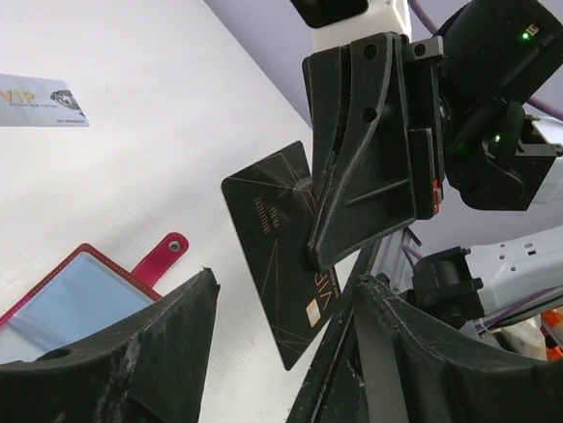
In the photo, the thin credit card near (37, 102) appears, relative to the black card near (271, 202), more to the left.
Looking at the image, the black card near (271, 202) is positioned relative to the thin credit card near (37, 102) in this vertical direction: down.
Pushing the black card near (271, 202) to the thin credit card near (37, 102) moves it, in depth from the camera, farther
